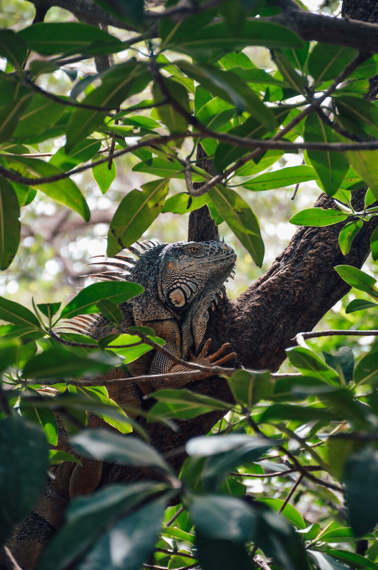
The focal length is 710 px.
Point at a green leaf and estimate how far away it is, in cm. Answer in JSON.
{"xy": [227, 43], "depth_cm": 60.5}
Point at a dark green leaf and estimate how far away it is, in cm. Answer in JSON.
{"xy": [68, 39], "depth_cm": 63.1}
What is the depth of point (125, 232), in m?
0.862
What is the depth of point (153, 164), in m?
0.820
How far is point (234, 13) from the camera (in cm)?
51.8
